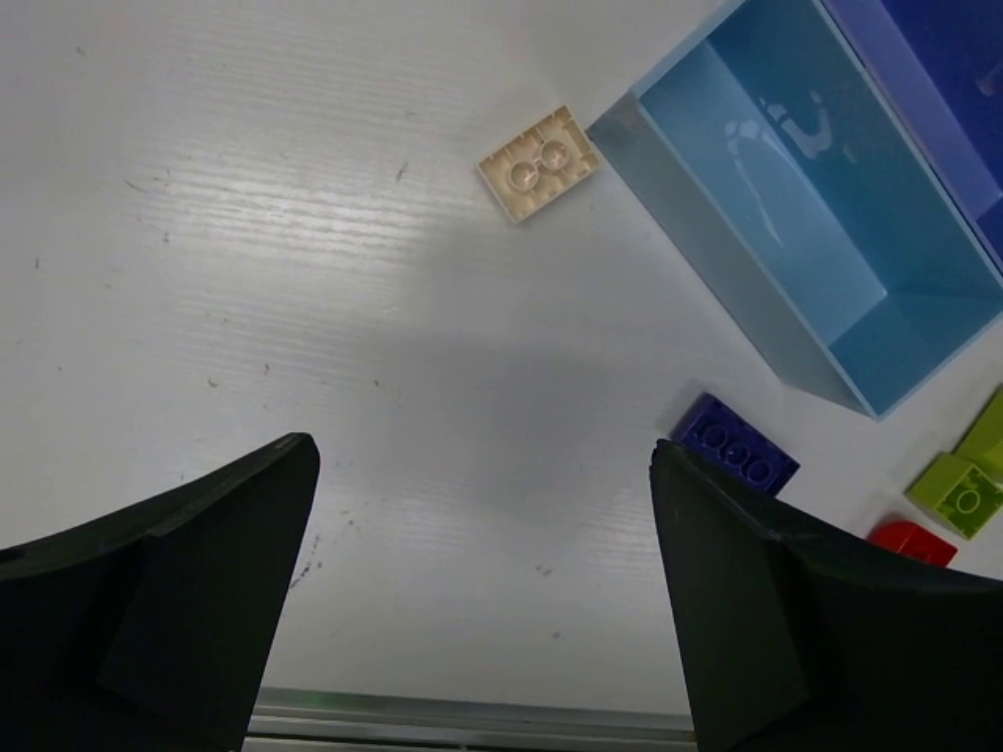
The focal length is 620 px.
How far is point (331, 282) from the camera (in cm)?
28.4
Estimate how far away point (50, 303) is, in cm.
27.3
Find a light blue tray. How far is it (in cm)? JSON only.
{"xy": [768, 155], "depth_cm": 29.1}
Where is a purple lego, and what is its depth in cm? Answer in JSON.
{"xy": [712, 430], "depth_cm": 31.0}
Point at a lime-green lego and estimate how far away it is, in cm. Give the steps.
Location: (956, 489)
Opposite edges: (929, 469), (986, 521)
Apparent size = sqrt((986 - 929)**2 + (521 - 469)**2) = 77 px
True size ~ 3.8 cm
Depth = focal length * true size / apparent size = 620 * 3.8 / 77 = 30.6 cm
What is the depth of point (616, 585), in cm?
33.1
